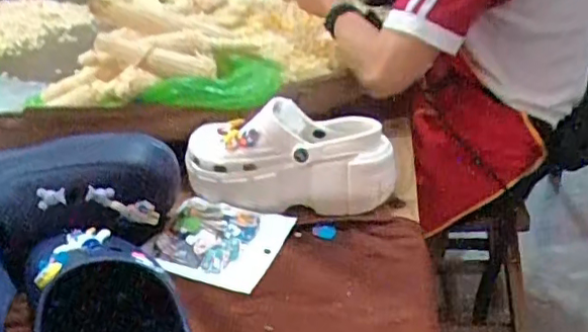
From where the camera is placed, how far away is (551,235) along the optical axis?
1.85 m

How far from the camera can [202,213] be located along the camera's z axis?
670 mm

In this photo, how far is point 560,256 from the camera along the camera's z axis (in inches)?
69.54

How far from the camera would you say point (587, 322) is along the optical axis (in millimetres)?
1462

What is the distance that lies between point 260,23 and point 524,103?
485mm

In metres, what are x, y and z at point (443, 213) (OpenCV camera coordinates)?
(0.246, 0.078, 1.009)

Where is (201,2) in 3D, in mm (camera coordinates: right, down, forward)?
(-201, -356, 1332)

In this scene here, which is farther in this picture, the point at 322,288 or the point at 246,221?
the point at 246,221

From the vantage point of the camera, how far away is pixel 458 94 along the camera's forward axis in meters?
0.81

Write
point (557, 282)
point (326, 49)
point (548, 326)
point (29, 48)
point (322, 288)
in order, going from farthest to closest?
point (557, 282) → point (548, 326) → point (29, 48) → point (326, 49) → point (322, 288)

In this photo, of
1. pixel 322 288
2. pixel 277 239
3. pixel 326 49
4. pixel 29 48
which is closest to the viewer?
pixel 322 288

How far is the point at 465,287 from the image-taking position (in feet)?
4.78

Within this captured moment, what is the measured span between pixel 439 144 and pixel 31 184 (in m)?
0.55

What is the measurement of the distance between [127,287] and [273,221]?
22.9 cm

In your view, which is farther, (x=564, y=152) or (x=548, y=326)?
(x=548, y=326)

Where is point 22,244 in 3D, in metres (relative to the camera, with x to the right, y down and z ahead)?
(-0.262, 0.076, 0.591)

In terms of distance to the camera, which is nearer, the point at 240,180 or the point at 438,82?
the point at 240,180

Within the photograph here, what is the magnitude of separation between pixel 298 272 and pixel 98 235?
7.76 inches

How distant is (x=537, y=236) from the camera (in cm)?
182.8

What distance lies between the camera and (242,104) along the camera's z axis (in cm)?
79.0

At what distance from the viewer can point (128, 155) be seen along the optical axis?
622 millimetres

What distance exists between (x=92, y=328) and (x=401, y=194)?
1.223ft

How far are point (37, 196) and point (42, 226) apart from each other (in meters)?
0.03
